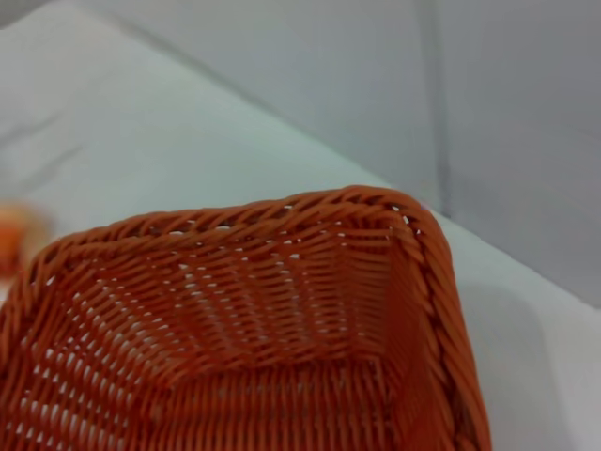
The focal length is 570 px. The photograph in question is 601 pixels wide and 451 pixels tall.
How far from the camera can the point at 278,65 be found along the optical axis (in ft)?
1.338

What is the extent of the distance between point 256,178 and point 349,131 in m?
0.076

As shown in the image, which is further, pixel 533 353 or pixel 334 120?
pixel 334 120

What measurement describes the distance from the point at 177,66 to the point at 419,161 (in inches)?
10.69

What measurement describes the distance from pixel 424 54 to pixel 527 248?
4.81 inches

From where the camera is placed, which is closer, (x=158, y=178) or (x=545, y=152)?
(x=545, y=152)

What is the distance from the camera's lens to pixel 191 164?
16.95 inches

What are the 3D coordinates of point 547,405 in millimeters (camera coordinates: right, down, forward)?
(119, 88, 284)

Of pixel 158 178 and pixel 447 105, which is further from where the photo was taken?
pixel 158 178

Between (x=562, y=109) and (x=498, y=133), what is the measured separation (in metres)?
0.043

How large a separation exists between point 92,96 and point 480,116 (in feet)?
1.199

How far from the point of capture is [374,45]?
304mm

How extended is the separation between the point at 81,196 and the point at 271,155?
0.147 m

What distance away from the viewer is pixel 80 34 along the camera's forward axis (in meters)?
0.575

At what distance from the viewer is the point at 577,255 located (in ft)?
0.941

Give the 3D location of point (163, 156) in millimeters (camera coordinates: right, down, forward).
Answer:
(-111, -55, 442)

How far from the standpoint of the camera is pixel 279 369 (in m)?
0.318

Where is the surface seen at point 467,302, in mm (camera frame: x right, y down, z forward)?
(91, 43, 325)

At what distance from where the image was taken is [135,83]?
50.9 cm

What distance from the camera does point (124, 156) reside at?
1.479ft

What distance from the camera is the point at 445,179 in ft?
1.101
